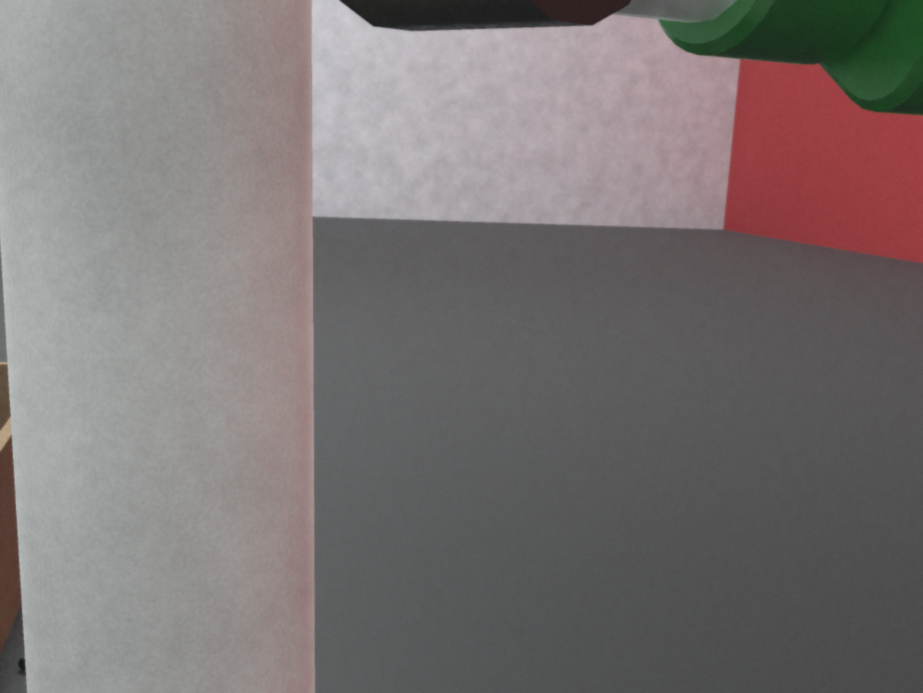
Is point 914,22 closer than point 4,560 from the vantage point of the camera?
Yes

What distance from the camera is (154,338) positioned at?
0.166 metres

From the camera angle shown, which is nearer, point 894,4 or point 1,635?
point 894,4

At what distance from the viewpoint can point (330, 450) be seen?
1.170 meters

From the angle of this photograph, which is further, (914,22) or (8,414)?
(8,414)

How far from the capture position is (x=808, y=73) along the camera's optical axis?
14.013 feet

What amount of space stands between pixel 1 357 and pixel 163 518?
1.439 metres

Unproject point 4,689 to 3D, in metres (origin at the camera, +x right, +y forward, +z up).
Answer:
(-0.249, 0.652, -0.187)

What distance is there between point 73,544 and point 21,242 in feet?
0.144

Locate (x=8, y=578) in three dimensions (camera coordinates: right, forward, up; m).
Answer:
(-0.271, 0.714, -0.138)

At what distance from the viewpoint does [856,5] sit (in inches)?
12.62

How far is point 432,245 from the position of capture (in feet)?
10.995

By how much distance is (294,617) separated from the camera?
19.0 centimetres

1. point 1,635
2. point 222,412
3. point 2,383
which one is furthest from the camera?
point 2,383

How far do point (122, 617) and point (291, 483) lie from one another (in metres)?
0.031

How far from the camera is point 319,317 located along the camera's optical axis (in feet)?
6.474

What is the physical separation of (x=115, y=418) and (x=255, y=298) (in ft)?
0.085

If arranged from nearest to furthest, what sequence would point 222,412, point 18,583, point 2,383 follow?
point 222,412, point 18,583, point 2,383

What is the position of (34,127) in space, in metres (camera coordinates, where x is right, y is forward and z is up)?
(-0.058, 0.163, 0.030)

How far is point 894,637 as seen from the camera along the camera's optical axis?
0.799 m

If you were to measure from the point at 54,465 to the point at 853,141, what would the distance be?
4.184m

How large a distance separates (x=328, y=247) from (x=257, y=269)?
296.7 cm

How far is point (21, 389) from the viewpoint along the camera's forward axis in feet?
0.577
